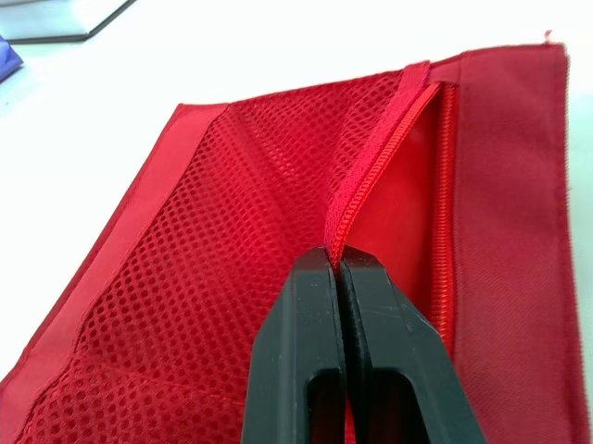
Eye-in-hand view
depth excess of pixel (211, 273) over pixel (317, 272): 53 mm.
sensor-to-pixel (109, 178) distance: 192 mm.
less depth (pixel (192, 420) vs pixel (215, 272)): Pixel (192, 420).
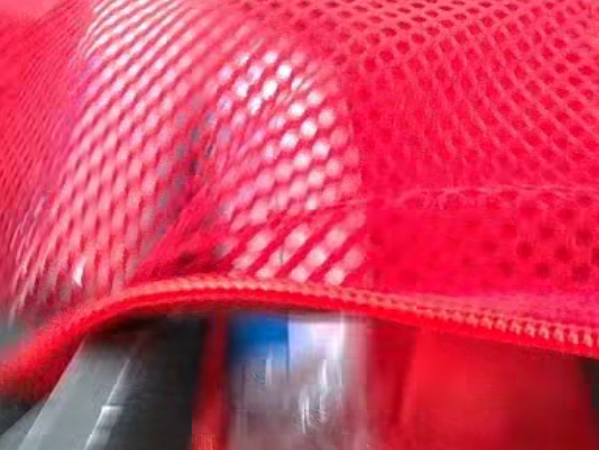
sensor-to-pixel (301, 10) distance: 117 mm.
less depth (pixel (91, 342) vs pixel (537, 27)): Pixel (91, 342).
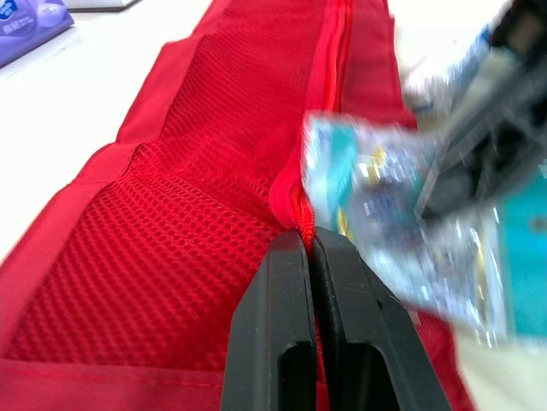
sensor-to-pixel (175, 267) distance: 112 mm.
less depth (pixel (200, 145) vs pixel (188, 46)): Pixel (200, 145).
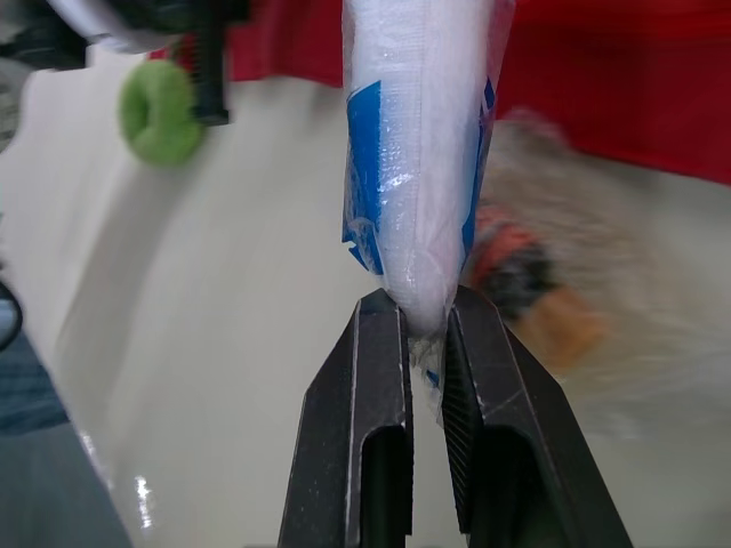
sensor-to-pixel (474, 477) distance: 63 mm.
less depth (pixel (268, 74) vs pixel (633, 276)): Pixel (633, 276).
